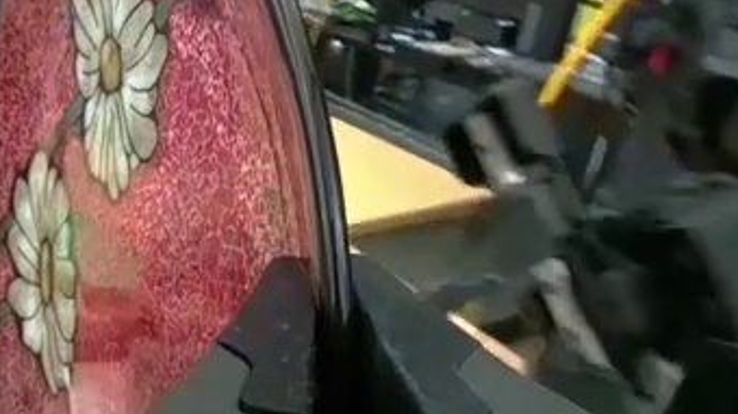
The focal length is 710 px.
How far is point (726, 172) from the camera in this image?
0.318m

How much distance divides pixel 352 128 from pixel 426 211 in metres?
0.451

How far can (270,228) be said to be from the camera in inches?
4.81

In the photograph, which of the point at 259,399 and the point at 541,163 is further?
the point at 541,163

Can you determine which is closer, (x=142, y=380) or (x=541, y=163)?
(x=142, y=380)

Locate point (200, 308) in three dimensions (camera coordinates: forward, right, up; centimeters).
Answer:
(14.1, -3.5, -2.1)

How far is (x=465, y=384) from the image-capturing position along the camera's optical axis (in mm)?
68

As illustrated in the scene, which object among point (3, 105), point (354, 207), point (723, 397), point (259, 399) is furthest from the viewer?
point (354, 207)

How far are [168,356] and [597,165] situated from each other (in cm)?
86.5

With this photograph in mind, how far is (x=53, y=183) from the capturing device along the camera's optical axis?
0.183 meters

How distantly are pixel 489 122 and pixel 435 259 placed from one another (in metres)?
0.814

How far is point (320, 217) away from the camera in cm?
9.5

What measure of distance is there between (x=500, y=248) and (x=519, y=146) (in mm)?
44

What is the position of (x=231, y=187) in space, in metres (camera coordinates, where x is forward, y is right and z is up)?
(0.132, -0.027, 0.004)

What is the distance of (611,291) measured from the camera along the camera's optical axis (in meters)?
0.286

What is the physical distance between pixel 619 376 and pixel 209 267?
0.678ft

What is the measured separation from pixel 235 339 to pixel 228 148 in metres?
0.063

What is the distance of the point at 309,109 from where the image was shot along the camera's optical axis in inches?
3.87

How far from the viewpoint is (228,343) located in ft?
0.243

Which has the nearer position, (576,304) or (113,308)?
(113,308)

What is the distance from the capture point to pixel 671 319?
0.281 m

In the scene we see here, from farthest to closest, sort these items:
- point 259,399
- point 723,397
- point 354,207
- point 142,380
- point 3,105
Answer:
point 354,207 → point 723,397 → point 3,105 → point 142,380 → point 259,399

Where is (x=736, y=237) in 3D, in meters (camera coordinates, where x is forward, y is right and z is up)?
(0.247, 0.117, -0.009)
